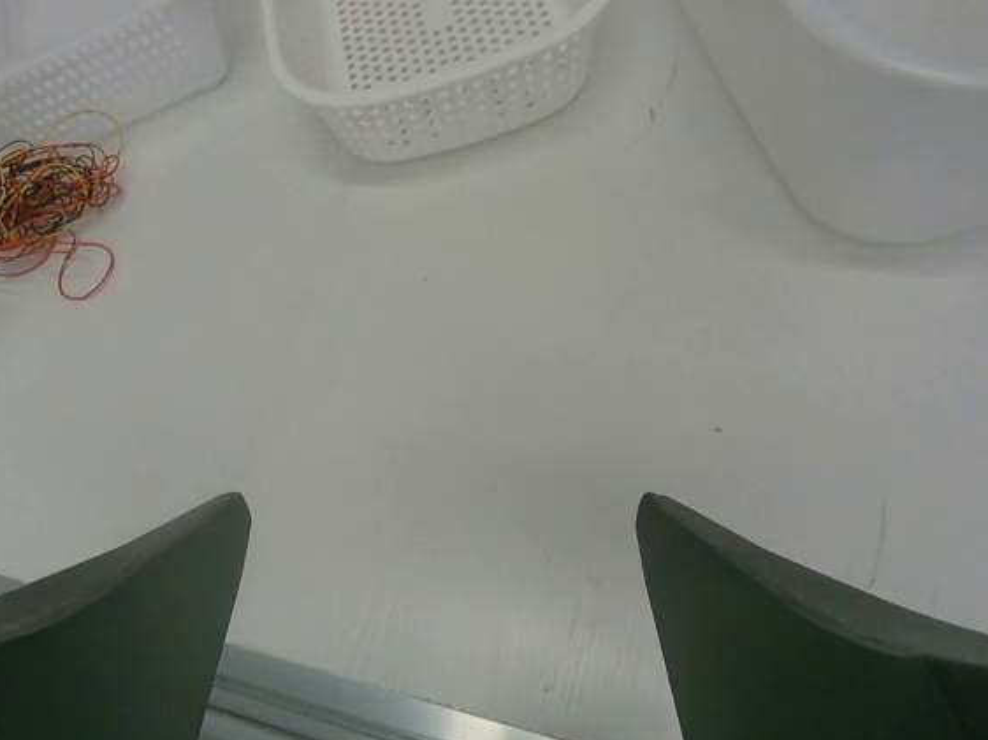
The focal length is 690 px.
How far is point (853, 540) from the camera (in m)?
0.352
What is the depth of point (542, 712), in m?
0.354
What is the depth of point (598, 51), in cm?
52.1
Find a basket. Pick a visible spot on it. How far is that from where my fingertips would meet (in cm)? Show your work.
Where the fingertips would meet: pixel (436, 512), depth ≈ 14.9 cm
Basket: pixel (377, 97), depth ≈ 43.0 cm
Forward = object depth - fingertip depth = 43.0 - 14.9 = 28.1 cm
Right of the fingertips ≈ -4.0 cm
Down from the fingertips ≈ -22.8 cm
Straight-line distance = sqrt(forward^2 + right^2 + down^2) = sqrt(28.1^2 + (-4.0)^2 + (-22.8)^2) = 36.4 cm
